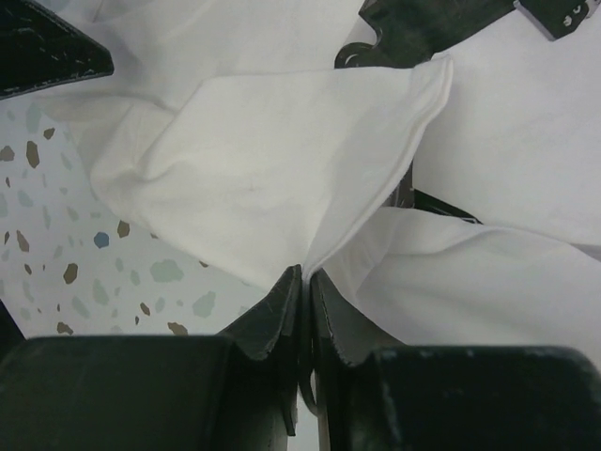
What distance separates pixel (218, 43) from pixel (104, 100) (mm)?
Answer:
86 mm
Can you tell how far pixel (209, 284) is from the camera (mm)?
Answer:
229 mm
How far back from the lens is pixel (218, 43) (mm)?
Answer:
209 mm
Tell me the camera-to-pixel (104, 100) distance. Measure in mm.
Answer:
234 mm
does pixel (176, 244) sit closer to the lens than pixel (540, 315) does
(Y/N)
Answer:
N
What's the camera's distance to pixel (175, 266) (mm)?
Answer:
238 mm
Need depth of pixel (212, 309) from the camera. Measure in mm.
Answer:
230 mm
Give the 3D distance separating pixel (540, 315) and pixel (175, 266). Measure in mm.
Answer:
203 mm
